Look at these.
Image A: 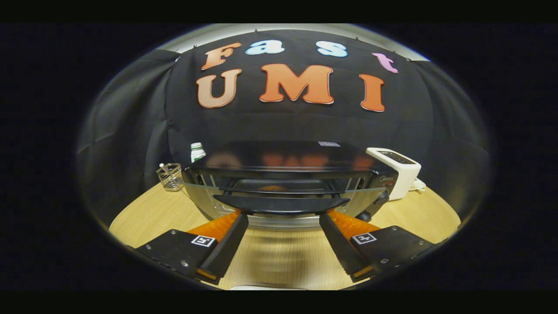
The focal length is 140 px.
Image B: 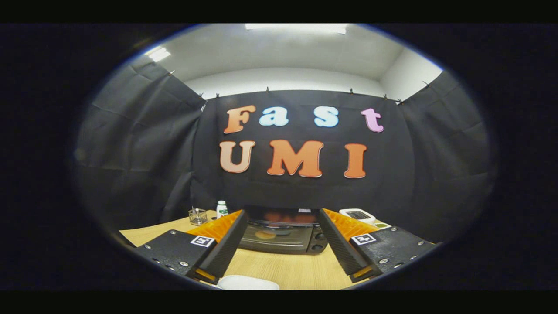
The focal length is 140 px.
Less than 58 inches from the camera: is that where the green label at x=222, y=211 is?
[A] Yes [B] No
[A] Yes
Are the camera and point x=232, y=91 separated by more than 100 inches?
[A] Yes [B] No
[B] No
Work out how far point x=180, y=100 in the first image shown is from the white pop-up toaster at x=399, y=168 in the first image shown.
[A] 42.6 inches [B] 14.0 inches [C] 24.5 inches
[A] 42.6 inches
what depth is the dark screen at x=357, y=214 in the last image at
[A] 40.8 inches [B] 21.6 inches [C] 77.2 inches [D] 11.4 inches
[B] 21.6 inches
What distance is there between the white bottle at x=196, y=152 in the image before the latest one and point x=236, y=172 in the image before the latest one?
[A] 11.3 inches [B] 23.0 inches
[A] 11.3 inches
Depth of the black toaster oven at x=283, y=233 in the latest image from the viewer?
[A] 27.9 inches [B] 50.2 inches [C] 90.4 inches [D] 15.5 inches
[D] 15.5 inches
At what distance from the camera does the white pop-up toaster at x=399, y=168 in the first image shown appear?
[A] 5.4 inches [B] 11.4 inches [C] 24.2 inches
[B] 11.4 inches
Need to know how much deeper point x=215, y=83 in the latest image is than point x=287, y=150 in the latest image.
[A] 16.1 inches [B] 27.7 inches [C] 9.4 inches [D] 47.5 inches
[B] 27.7 inches
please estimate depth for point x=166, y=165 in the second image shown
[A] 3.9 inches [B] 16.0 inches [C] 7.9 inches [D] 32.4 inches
[D] 32.4 inches
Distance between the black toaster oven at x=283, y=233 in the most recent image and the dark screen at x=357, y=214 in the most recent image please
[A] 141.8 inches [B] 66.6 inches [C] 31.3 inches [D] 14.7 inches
[D] 14.7 inches
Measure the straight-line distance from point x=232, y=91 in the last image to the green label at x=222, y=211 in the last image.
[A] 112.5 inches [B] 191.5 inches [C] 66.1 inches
[C] 66.1 inches
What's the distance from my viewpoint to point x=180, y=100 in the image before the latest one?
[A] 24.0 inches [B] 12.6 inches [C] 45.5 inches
[A] 24.0 inches
